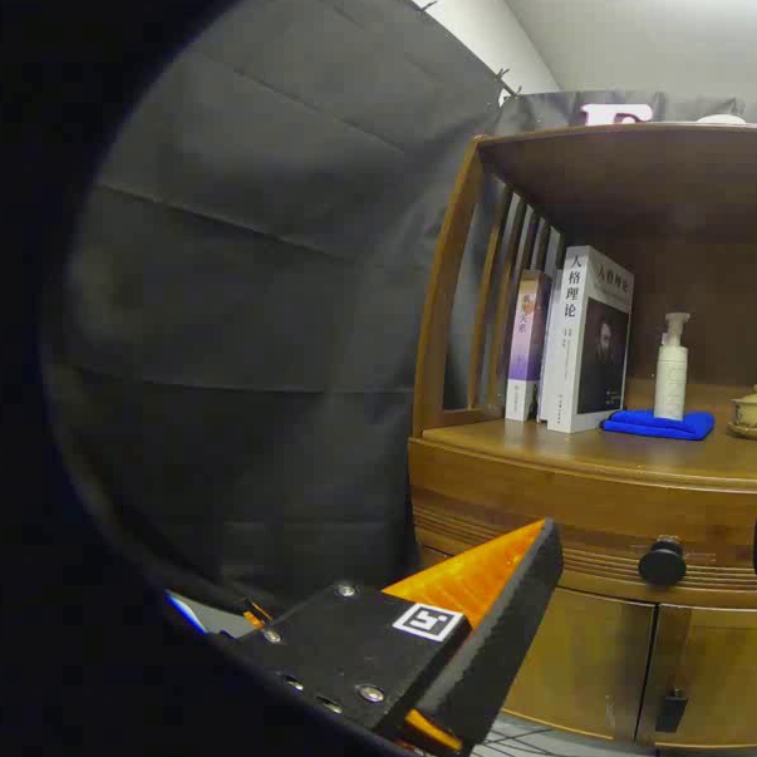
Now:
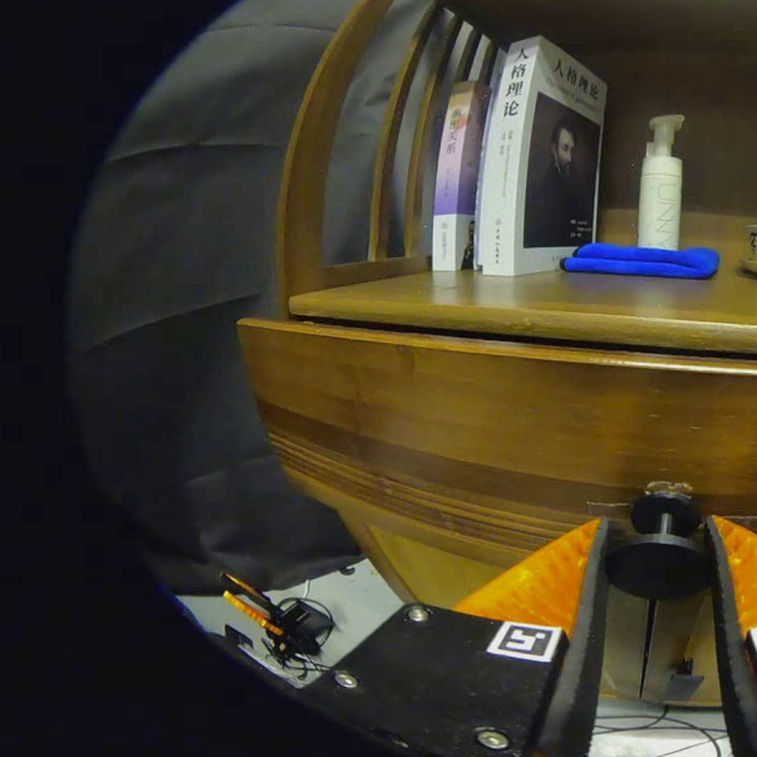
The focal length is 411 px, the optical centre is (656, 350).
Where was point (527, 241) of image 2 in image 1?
[579, 409]
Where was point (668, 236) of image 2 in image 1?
[676, 407]
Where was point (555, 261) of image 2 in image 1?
[596, 423]
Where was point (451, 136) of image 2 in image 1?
[522, 317]
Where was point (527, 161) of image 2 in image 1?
[581, 353]
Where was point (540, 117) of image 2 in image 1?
[589, 317]
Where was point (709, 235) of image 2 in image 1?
[706, 401]
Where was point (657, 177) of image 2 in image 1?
[669, 363]
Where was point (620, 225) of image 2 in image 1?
[641, 393]
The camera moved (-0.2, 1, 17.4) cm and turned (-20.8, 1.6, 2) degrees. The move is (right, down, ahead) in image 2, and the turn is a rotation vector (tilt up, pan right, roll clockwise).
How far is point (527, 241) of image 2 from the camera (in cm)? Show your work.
In image 1: (579, 409)
Lens distortion: too large to triangulate
Depth by eye ≈ 33.0 cm
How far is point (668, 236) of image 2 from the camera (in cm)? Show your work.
In image 1: (676, 407)
Lens distortion: too large to triangulate
Depth by eye ≈ 40.3 cm
